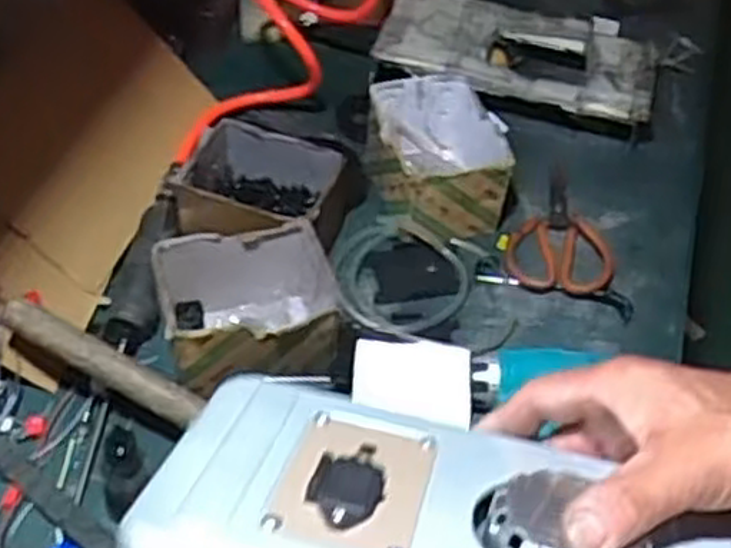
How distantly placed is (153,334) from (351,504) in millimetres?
495

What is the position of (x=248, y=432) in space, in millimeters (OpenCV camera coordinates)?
(-52, 71, 431)

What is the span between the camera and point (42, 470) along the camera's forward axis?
763mm

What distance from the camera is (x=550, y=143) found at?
1.09m

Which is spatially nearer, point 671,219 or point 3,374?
point 3,374

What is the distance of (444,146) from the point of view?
1044 mm

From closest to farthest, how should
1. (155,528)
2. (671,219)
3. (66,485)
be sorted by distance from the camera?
(155,528)
(66,485)
(671,219)

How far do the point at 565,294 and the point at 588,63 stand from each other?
13.35 inches

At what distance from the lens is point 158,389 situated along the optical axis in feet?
2.46

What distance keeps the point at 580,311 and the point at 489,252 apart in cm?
11.6

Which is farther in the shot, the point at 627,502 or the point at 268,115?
the point at 268,115

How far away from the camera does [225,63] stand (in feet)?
3.73

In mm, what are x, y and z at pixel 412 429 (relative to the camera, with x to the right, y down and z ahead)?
(22, 74, 455)

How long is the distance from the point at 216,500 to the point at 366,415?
0.323 ft

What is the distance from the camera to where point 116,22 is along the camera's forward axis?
3.237 feet

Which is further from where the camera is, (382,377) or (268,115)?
(268,115)

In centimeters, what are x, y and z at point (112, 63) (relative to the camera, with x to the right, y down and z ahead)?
(-26.4, -21.9, 101.2)

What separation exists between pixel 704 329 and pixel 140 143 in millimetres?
1262

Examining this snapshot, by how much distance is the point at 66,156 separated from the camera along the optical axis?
3.369 ft

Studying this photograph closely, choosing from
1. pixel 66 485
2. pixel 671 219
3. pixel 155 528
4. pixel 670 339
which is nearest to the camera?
pixel 155 528

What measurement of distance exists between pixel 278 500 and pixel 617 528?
0.13 metres

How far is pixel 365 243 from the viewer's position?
0.96 metres

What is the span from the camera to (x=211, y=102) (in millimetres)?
1037
